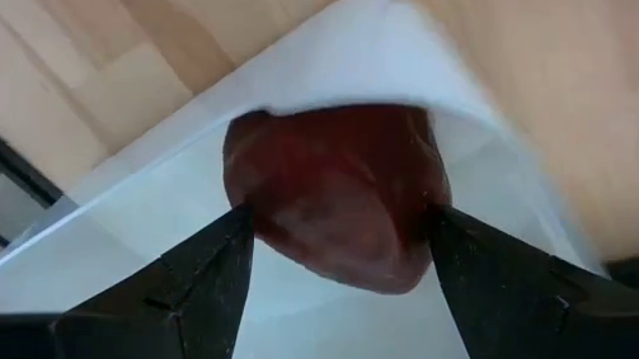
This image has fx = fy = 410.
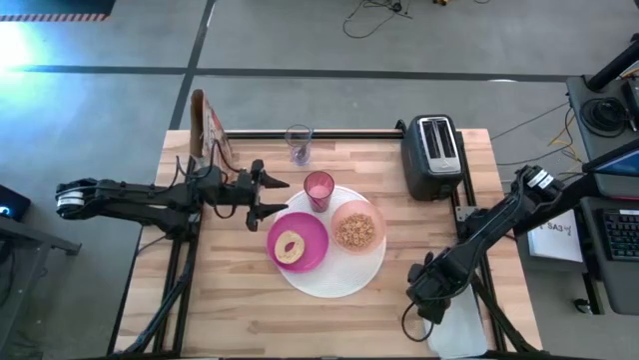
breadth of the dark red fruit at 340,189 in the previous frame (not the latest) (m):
0.060
